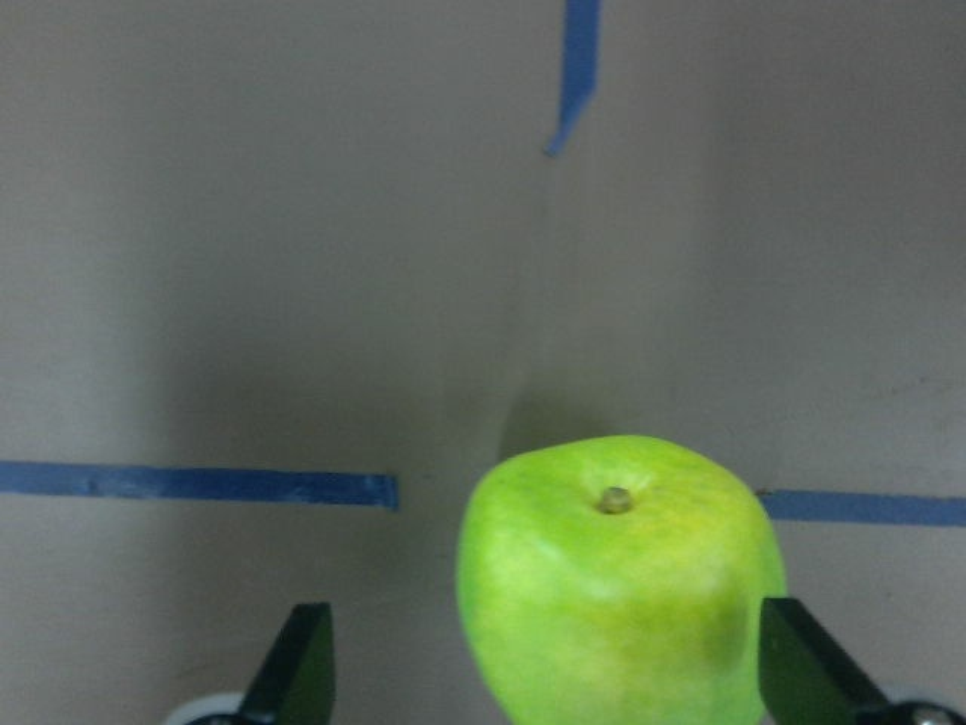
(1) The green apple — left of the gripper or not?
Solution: no
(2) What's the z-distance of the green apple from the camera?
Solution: roughly 15 centimeters
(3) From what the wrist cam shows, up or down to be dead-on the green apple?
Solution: up
